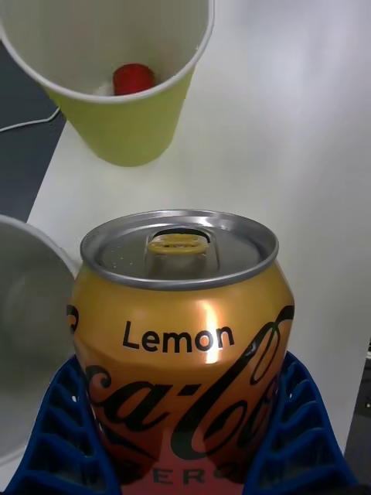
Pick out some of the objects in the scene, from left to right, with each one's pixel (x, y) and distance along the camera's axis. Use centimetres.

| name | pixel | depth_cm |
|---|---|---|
| white cable | [18, 125] | 126.6 |
| white bucket | [37, 276] | 47.0 |
| green bucket | [73, 49] | 40.6 |
| red cylindrical object | [129, 79] | 46.2 |

